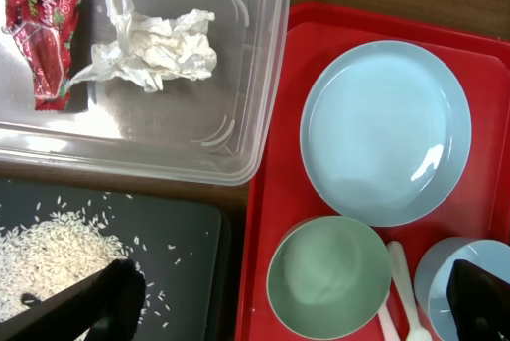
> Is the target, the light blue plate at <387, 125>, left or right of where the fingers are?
Right.
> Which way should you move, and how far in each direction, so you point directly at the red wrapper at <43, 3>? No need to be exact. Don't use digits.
Twenty-one centimetres to the left, seven centimetres up.
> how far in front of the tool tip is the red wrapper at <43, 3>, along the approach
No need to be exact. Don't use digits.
Twenty-two centimetres.
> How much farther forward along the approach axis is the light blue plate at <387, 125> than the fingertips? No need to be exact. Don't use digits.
Twenty-five centimetres.
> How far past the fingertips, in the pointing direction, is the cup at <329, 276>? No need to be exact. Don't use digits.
Eighteen centimetres.
